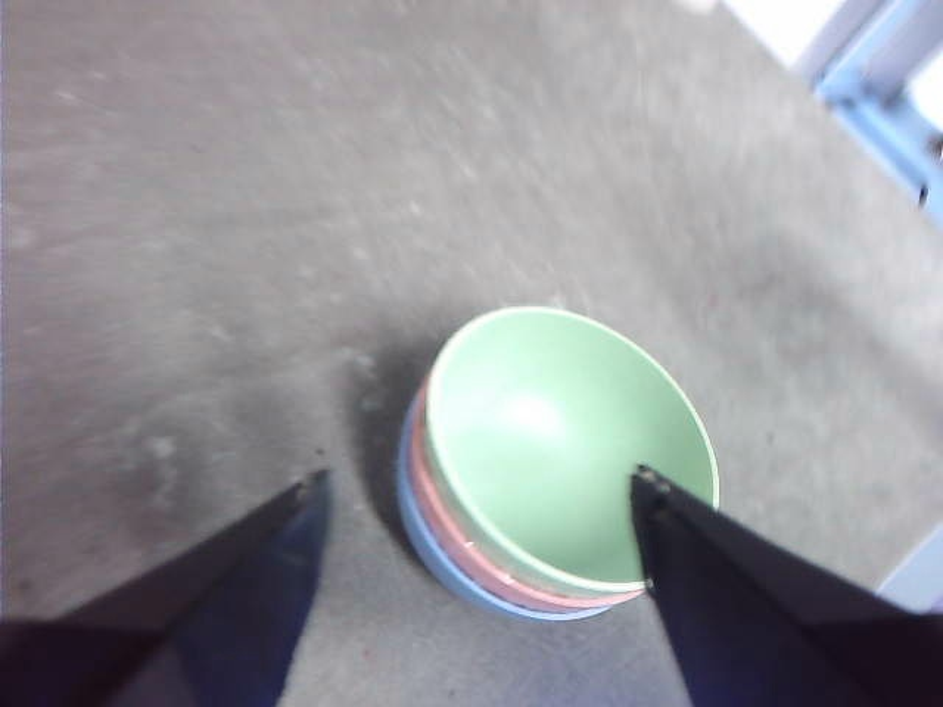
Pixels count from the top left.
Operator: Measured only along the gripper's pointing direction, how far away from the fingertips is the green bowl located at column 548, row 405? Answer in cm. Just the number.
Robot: 25.4
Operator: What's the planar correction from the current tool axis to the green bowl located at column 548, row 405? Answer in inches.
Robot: 1.6 to the right, 3.9 down
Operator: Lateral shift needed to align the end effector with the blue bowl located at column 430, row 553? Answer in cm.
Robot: 2.4 to the left
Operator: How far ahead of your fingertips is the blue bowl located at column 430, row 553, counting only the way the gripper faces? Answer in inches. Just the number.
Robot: 5.8
